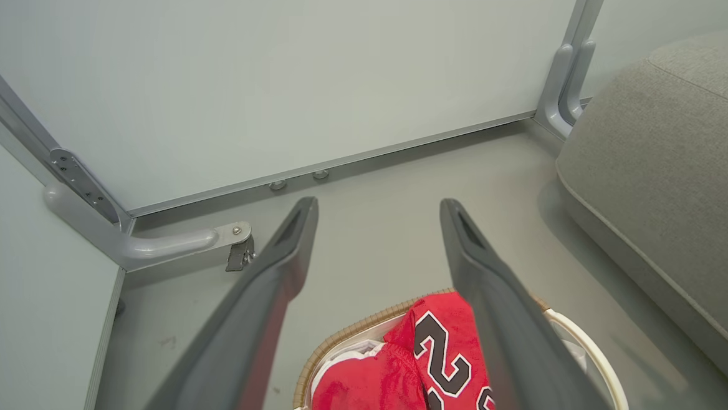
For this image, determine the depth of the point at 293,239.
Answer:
From where the picture was taken, the point at 293,239 is about 0.088 meters away.
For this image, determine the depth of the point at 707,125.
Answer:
From where the picture was taken, the point at 707,125 is about 0.309 meters away.
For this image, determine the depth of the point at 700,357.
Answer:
From where the picture was taken, the point at 700,357 is about 0.419 meters away.
